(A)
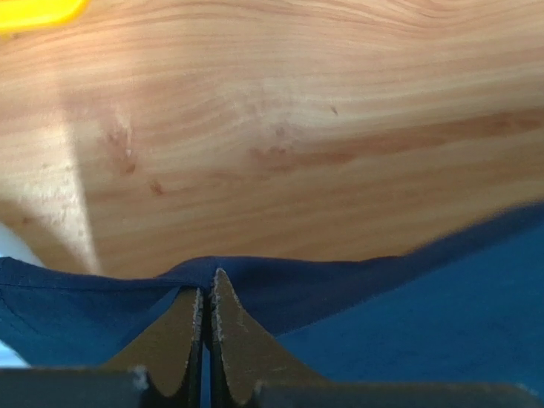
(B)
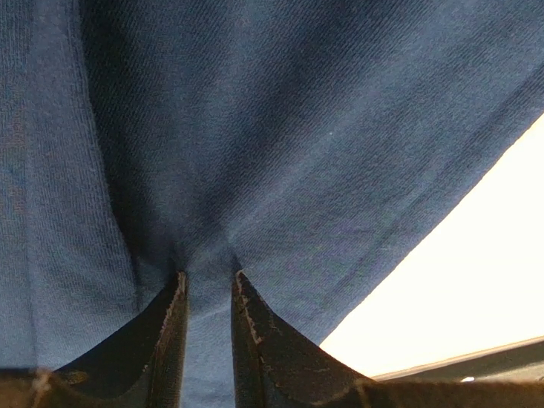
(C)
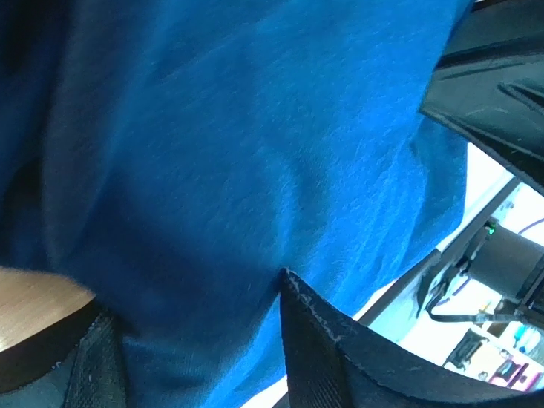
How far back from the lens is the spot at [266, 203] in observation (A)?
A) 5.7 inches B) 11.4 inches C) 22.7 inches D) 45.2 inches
B
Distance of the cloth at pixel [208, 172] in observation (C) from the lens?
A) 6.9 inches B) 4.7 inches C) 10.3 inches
B
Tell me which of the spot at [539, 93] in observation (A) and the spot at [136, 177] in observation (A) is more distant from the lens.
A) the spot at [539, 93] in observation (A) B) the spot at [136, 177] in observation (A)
A
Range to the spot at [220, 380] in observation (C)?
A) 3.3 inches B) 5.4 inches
B
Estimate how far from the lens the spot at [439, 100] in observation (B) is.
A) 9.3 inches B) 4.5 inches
B
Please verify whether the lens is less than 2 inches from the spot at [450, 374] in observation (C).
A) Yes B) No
B
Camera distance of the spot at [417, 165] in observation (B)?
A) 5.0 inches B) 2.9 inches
A
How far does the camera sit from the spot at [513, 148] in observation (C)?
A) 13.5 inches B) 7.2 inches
B
